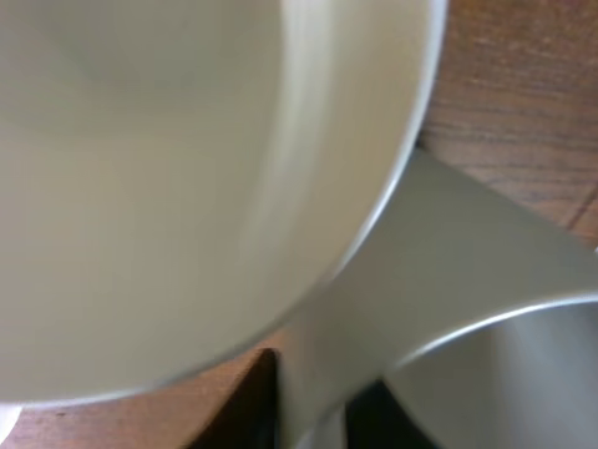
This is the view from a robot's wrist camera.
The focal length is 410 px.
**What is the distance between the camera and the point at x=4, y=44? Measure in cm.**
10.0 centimetres

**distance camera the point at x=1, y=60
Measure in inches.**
4.0 inches

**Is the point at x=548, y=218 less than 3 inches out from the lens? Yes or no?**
no

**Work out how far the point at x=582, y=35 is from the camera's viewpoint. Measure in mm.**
115 millimetres

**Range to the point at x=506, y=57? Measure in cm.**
11.6 centimetres

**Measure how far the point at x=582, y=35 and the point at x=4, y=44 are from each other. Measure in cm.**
15.6 centimetres

